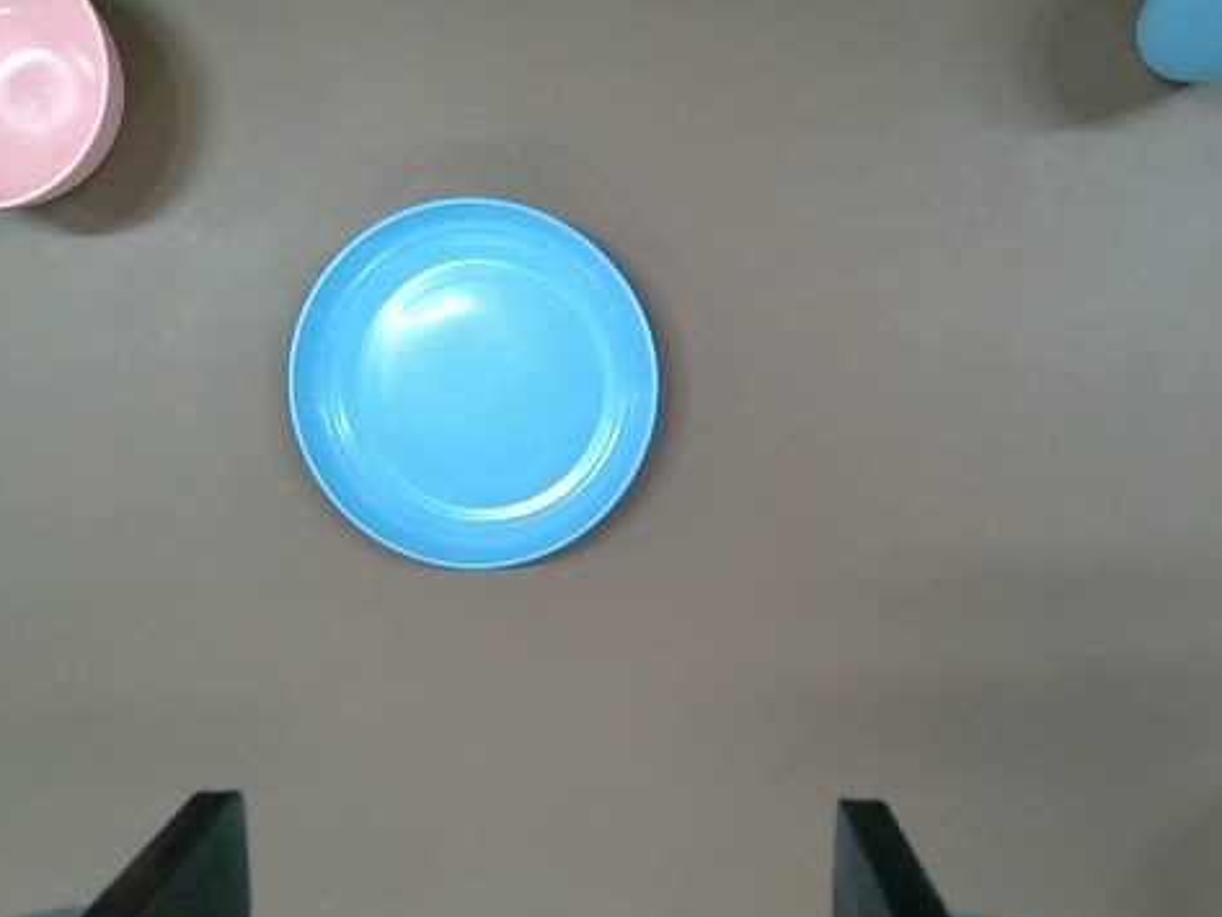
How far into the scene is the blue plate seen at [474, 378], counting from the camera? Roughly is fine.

The camera is 55 centimeters from the blue plate seen at [474, 378].

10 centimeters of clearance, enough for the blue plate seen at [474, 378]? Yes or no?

No.

